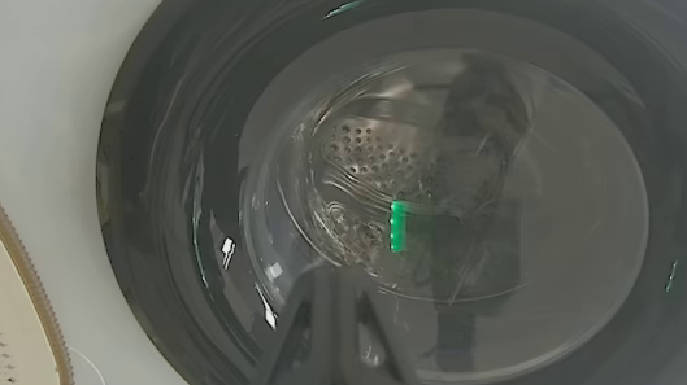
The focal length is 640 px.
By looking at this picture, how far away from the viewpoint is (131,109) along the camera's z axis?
0.394 metres

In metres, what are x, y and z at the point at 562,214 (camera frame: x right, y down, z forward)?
(0.158, 0.016, 0.459)

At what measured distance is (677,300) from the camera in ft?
1.407

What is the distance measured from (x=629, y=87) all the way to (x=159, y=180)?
300 millimetres

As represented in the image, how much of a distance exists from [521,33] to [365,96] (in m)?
0.121

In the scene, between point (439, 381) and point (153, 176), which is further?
point (439, 381)

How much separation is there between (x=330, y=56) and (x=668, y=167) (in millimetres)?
219

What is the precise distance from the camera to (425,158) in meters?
0.474

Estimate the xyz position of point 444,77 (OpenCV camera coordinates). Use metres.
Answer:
(0.068, -0.078, 0.427)

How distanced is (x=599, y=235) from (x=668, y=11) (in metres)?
0.177

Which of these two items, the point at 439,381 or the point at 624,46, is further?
the point at 439,381

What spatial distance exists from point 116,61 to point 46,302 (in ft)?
0.710

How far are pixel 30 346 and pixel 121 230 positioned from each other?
16.0 cm

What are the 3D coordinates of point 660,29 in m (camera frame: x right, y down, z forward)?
(0.168, -0.087, 0.331)

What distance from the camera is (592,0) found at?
33.3 centimetres

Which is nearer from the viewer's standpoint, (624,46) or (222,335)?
(624,46)

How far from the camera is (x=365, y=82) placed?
428mm

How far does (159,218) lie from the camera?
44.1 centimetres

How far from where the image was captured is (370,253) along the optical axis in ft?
1.722

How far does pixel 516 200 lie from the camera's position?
0.471m

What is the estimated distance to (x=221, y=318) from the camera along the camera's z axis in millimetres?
489
